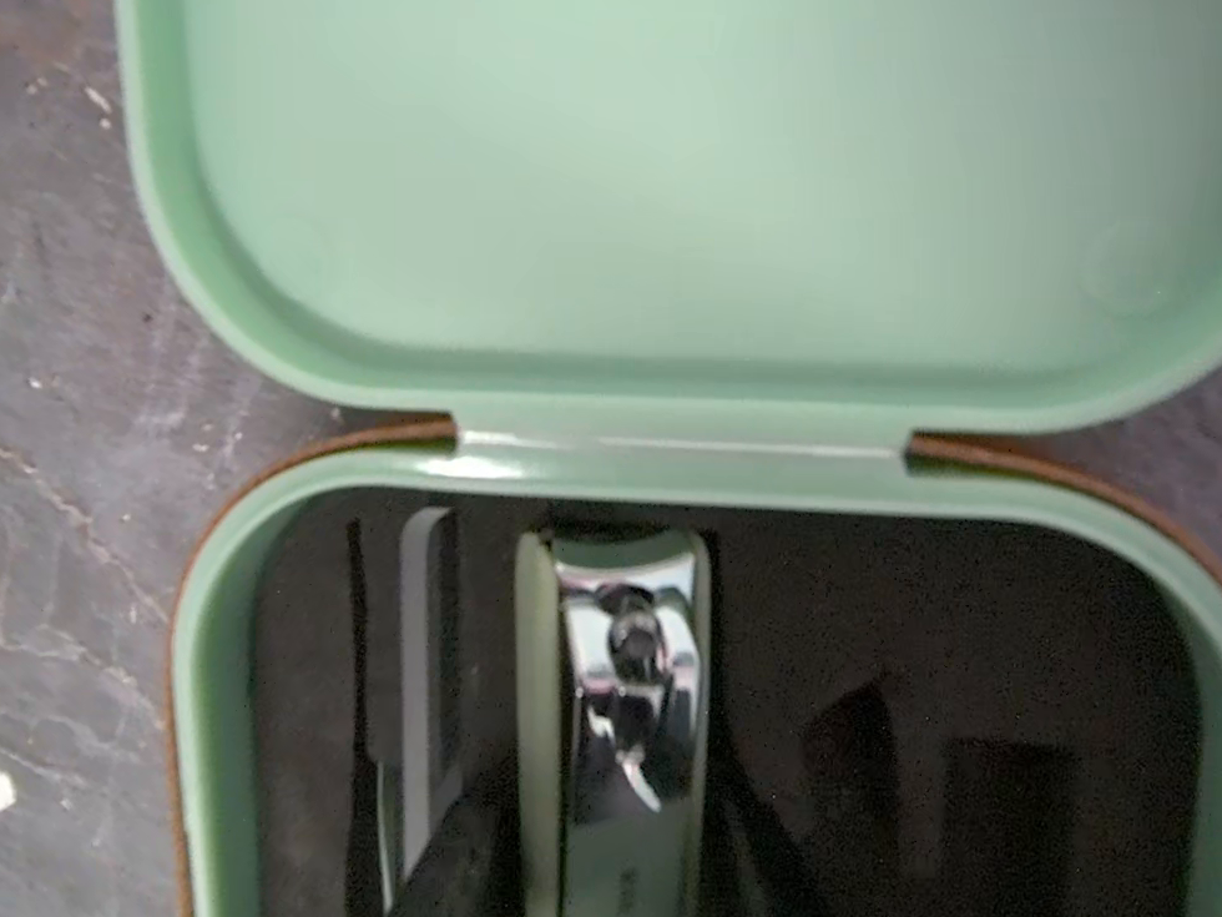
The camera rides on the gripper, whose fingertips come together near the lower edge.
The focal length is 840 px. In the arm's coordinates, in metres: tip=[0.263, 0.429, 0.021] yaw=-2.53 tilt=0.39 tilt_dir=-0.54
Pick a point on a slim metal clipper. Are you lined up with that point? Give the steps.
Slim metal clipper: at (625, 891)
Where the gripper would land: (620, 866)
Offset right in the picture: about 0.002 m
Offset up in the picture: about 0.005 m (as if seen from straight overhead; perspective puts the point's pixel below the landing spot)
Picture right, in the arm's axes = (cos(yaw), sin(yaw)) = (cos(-2.53), sin(-2.53)) = (-0.819, -0.574)
Picture up, in the arm's axes = (-sin(yaw), cos(yaw)) = (0.574, -0.819)
Move = offset right * picture right + offset up * picture up = 0.002 * (-0.819, -0.574) + 0.005 * (0.574, -0.819) = (0.001, -0.005) m
Goal = tip + move = (0.263, 0.429) + (0.001, -0.005) = (0.264, 0.424) m
Distance to move = sqrt(0.001^2 + (-0.005)^2) = 0.005 m
Lined up (within 0.02 m)? 0.005 < 0.02, so yes
